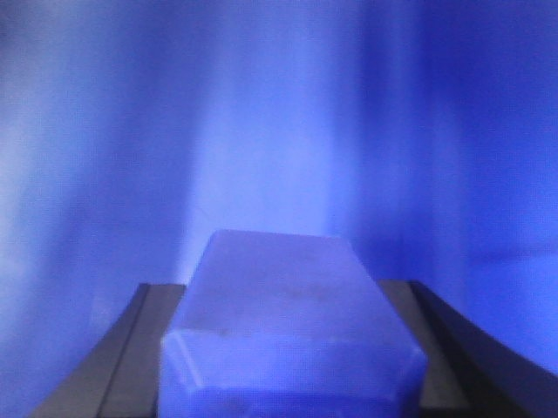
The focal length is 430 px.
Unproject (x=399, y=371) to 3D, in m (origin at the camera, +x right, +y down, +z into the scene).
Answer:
(0.019, 0.028, 0.068)

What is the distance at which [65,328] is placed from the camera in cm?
29.6

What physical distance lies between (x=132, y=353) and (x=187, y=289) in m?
0.015

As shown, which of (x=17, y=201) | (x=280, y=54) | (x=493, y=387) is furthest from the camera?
(x=280, y=54)

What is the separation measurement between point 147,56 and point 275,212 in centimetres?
17.7

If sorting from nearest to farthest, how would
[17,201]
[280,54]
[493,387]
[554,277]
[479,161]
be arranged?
[493,387], [554,277], [17,201], [479,161], [280,54]

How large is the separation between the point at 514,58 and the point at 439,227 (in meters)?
0.146

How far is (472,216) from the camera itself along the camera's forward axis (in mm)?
368

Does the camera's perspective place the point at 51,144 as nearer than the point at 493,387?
No

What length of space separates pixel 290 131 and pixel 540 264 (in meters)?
0.204

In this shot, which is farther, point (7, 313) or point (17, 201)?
point (17, 201)

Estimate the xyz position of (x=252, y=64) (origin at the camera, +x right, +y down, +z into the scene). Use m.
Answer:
(-0.024, -0.117, 0.387)

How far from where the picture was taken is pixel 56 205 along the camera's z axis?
0.327 meters

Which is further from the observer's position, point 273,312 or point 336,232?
point 336,232

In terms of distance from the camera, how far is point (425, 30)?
43.4cm

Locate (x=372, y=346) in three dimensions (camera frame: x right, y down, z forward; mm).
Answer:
(15, 24, 70)

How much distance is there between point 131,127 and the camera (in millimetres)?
351

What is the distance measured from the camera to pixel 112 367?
0.256 feet

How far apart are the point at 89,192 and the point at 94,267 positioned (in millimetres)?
58

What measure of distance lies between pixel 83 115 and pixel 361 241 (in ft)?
0.802

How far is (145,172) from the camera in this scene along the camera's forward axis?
13.40 inches

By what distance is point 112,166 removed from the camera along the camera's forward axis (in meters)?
0.340

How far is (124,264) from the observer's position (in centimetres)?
31.6
